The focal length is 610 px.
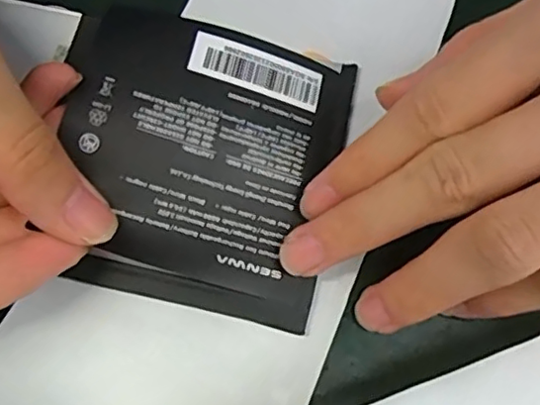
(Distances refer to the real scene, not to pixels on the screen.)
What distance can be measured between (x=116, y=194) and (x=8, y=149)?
1.38 inches

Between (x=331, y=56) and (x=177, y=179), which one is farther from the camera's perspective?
(x=331, y=56)

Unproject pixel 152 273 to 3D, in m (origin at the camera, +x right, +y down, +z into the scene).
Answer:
(-0.034, 0.021, 0.178)

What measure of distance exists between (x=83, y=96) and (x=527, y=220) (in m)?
0.122

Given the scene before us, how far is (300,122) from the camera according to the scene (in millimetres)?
193

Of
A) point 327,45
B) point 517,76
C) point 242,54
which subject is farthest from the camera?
point 327,45

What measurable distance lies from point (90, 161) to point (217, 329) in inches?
2.42

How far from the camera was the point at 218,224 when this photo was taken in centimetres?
18.1

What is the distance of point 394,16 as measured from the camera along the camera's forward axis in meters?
0.211

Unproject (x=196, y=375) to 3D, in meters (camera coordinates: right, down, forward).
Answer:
(-0.021, 0.050, 0.177)

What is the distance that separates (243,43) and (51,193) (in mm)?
78

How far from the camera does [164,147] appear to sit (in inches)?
7.05

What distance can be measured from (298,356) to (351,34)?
11.1 centimetres

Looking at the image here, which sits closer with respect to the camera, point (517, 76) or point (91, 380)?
point (517, 76)

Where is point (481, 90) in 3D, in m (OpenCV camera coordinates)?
(0.050, -0.027, 0.147)

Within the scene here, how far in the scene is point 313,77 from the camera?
199mm

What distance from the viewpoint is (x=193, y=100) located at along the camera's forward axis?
183mm

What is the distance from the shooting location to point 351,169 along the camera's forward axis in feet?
0.557

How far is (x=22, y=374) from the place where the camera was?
0.166 meters

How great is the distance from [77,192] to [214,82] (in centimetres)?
5.4

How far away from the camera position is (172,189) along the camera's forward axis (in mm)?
179

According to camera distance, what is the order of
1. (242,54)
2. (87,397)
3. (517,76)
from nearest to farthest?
(517,76), (87,397), (242,54)

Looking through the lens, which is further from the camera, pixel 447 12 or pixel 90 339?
pixel 447 12
